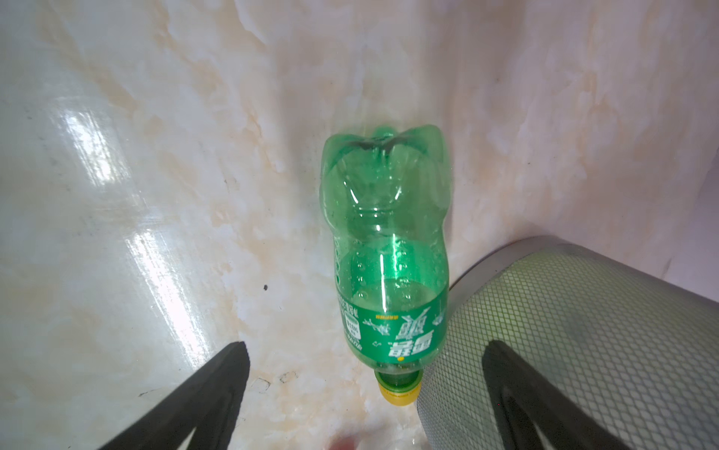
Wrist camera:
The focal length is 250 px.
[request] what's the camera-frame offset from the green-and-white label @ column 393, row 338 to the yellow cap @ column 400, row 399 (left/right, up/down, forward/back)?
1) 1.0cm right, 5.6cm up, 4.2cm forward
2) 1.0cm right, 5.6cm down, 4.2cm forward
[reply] 2)
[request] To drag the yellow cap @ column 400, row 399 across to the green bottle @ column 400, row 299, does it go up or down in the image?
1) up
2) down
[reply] 1)
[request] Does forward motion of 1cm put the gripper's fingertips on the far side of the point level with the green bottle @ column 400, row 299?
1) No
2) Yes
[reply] 1)
